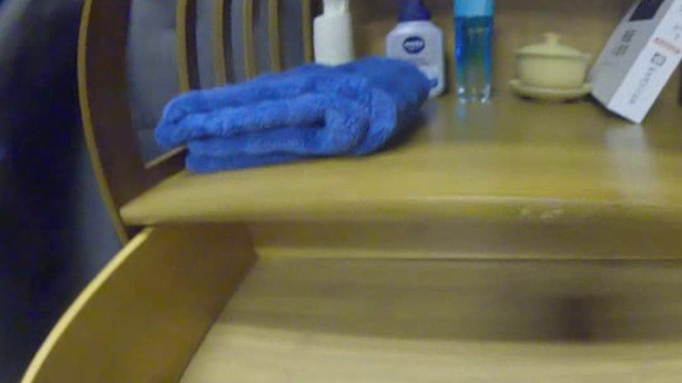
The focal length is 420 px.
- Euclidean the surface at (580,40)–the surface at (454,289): 36.7 cm
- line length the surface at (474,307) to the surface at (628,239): 14.1 cm
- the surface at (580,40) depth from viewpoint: 41.1 cm
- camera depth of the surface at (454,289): 29.4 cm
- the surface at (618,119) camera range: 29.6 cm
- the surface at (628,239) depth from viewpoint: 26.6 cm
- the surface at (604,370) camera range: 18.4 cm
